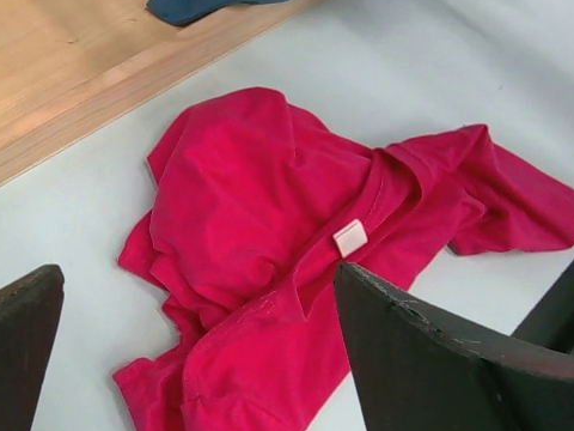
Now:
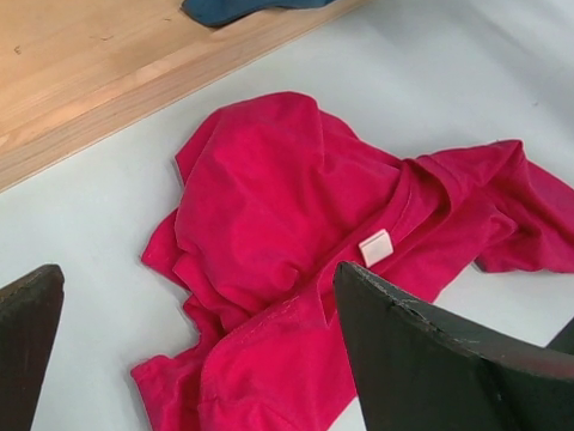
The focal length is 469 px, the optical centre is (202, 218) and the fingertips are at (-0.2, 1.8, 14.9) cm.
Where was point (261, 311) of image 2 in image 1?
[239, 308]
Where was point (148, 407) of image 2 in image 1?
[132, 410]
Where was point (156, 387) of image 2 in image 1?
[138, 389]
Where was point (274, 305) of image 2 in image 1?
[252, 301]
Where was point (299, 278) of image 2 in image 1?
[276, 272]
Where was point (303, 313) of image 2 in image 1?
[281, 307]
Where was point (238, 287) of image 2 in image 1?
[215, 285]
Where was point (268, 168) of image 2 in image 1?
[239, 164]
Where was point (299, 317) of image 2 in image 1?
[277, 312]
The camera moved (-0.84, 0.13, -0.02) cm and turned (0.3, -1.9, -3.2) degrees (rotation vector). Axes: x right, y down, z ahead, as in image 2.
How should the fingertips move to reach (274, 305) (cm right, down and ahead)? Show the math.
In image 1: (252, 301)
Lens distortion: small
Corrected for the turn = (252, 301) rotated by (-0.3, 1.9, 3.2) degrees = (263, 307)
Shift in x = 263 - 274 = -11 px
Pixels from centre = 263 - 202 = 61 px
Depth = (focal length · move right - pixels from centre · move ahead) / shift = (469 · (-0.84) - 61 · (-0.02)) / (-11) = (-393.96 - (-1.22)) / (-11) = -392.74 / (-11) = 35.7 cm
Right of the camera = (x - centre x) · depth / focal length = (274 - 202) · 35.7 / 469 = 5.5 cm
Down from the camera = (y - centre y) · depth / focal length = (305 - 218) · 35.7 / 469 = 6.6 cm
Offset = (right, down, depth) - fingertips = (5.5, 6.6, 35.7) - (-0.2, 1.8, 14.9) = (5.7, 4.8, 20.8) cm
Is that point where the fingertips would close? no
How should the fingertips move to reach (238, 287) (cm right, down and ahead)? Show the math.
In image 1: (215, 285)
Lens distortion: small
Corrected for the turn = (215, 285) rotated by (-0.3, 1.9, 3.2) degrees = (227, 289)
Shift in x = 227 - 238 = -11 px
Pixels from centre = 227 - 202 = 25 px
Depth = (focal length · move right - pixels from centre · move ahead) / shift = (469 · (-0.84) - 25 · (-0.02)) / (-11) = (-393.96 - (-0.5)) / (-11) = -393.46 / (-11) = 35.8 cm
Right of the camera = (x - centre x) · depth / focal length = (238 - 202) · 35.8 / 469 = 2.7 cm
Down from the camera = (y - centre y) · depth / focal length = (287 - 218) · 35.8 / 469 = 5.3 cm
Offset = (right, down, depth) - fingertips = (2.7, 5.3, 35.8) - (-0.2, 1.8, 14.9) = (2.9, 3.5, 20.9) cm
Is that point where the fingertips would close? no
